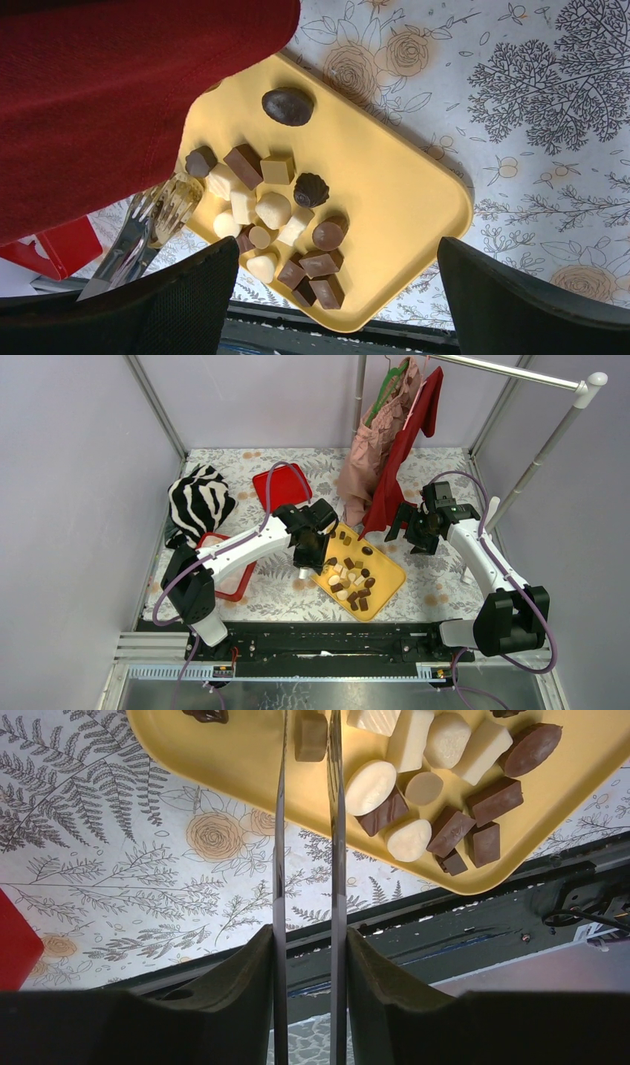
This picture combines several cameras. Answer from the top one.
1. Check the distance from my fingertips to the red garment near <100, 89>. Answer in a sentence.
The gap between the jaw tips and the red garment near <100, 89> is about 102 millimetres.
